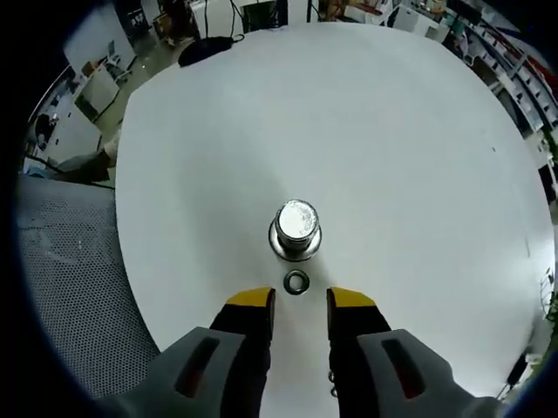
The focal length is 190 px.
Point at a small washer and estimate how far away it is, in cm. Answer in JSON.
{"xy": [296, 281], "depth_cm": 13.3}
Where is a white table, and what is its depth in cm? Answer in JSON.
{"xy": [401, 139], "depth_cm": 17.1}
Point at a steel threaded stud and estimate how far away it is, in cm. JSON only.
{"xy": [296, 228], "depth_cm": 7.7}
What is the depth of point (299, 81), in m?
0.196
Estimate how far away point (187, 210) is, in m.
0.149
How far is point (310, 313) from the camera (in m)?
0.126
